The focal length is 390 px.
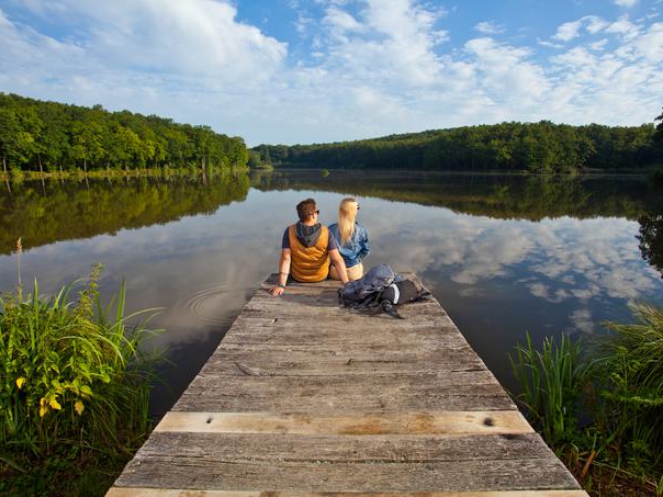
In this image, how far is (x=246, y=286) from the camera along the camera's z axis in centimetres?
871

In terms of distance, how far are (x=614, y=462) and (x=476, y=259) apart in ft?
26.3

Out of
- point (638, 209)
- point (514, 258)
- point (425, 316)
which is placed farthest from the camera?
point (638, 209)

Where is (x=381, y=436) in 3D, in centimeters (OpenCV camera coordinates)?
(32, 119, 248)

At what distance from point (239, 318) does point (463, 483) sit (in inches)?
122

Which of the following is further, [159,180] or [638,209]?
[159,180]

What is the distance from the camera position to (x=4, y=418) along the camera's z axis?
3240 millimetres

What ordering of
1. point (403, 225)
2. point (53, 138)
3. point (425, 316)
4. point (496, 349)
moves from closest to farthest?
point (425, 316)
point (496, 349)
point (403, 225)
point (53, 138)

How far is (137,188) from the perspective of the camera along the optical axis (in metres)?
39.4

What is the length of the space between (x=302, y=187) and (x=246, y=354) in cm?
4104

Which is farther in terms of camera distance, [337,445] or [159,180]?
[159,180]

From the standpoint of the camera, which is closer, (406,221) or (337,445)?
(337,445)

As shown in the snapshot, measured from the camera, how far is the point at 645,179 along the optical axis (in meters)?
50.8

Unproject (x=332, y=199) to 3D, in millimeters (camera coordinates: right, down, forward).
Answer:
(45, -3629, 28704)

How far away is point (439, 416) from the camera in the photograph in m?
2.69

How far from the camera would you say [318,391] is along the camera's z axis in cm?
303

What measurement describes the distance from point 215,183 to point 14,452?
5164 centimetres

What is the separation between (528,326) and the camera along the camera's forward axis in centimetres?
651

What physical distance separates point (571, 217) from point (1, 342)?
21830mm

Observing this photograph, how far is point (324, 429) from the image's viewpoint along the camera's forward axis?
254 cm

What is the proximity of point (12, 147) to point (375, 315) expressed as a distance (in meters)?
58.9

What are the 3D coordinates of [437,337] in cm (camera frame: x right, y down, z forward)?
(110, 93, 406)

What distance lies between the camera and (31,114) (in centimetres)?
5275
